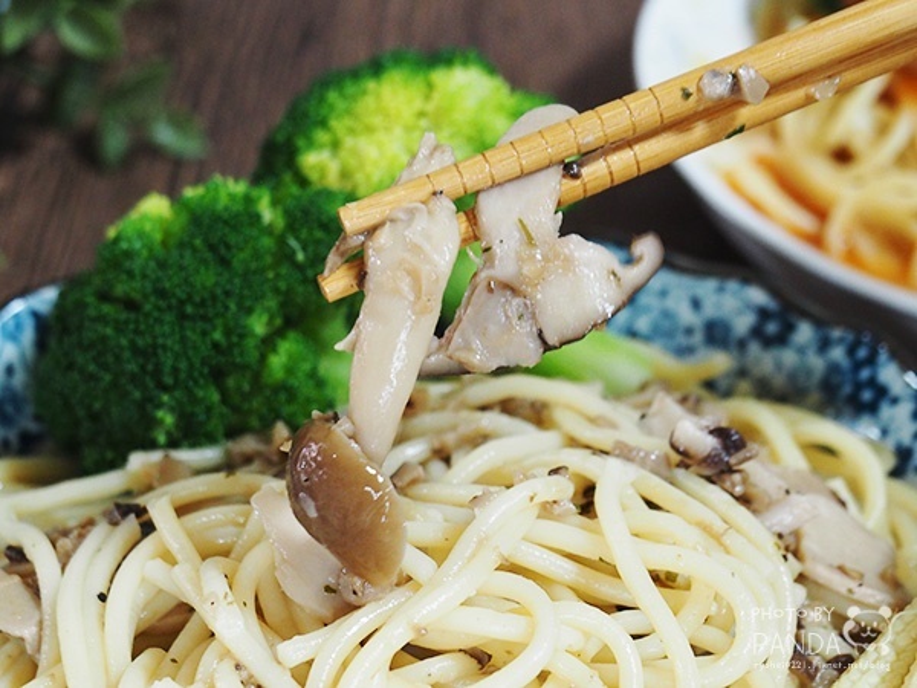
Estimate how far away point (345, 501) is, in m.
0.399
